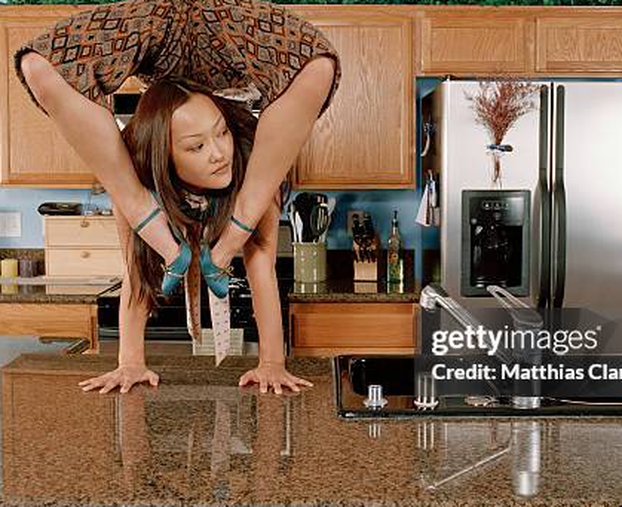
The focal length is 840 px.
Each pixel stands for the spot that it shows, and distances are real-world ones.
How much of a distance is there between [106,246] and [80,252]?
0.13 m

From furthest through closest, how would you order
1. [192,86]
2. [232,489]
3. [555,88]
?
[555,88] → [192,86] → [232,489]

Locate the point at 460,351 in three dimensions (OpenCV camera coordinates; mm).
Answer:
(274, 179, 1535)

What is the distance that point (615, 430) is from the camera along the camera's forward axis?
56.8 inches

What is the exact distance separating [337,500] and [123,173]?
0.69 meters

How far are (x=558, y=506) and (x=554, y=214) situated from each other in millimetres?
2417

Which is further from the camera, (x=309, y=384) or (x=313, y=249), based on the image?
(x=313, y=249)

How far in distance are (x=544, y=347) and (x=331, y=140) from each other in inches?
96.4

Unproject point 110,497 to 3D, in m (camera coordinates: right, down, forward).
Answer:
(-0.28, 0.33, 1.17)

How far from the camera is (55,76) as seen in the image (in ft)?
4.60

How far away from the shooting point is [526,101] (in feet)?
11.1

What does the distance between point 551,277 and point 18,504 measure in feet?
8.76

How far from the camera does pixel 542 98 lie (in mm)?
3407

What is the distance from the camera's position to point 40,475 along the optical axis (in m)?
1.25

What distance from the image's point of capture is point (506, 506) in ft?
3.74

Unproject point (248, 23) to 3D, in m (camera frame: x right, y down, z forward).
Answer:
(-0.11, -0.42, 1.52)

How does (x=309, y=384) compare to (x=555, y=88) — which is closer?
(x=309, y=384)

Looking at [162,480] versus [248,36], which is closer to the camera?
[162,480]

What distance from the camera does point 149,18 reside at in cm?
148

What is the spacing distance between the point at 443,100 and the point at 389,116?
0.45 meters

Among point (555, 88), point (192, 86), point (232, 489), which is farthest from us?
point (555, 88)

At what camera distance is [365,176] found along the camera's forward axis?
3.92m

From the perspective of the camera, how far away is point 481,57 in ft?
12.6
